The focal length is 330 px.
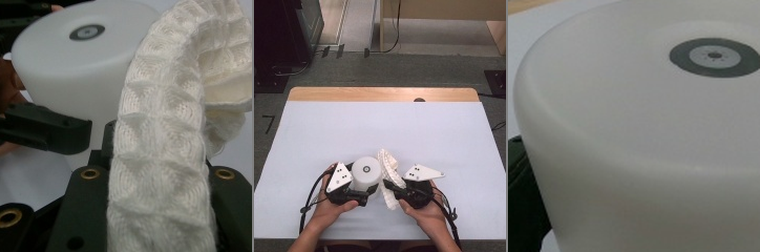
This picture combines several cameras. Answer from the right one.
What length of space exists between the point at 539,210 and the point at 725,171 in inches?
2.20

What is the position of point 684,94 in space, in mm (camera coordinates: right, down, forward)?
(9, -5, 56)

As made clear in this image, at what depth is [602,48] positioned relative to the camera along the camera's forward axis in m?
0.07

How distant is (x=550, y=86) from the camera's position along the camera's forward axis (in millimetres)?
59

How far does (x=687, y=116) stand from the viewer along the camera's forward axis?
5.1 cm

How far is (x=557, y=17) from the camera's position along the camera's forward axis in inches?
15.47

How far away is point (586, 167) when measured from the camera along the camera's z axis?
4.8 centimetres

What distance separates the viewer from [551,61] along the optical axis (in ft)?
0.21

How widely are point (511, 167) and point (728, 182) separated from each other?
0.05 metres

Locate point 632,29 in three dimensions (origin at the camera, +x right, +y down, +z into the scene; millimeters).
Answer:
(0, -22, 76)

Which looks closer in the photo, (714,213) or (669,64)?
(714,213)

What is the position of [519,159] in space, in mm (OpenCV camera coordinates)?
(-27, 8, 82)

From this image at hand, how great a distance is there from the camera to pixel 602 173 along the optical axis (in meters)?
0.05

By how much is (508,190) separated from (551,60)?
0.097 ft

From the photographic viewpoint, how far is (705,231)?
4.5 cm

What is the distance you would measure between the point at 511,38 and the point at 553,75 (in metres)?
0.32

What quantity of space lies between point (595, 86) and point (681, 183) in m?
0.03

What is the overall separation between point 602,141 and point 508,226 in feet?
0.13

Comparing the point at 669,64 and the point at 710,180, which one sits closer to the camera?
the point at 710,180

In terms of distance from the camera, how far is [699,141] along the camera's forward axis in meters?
0.05
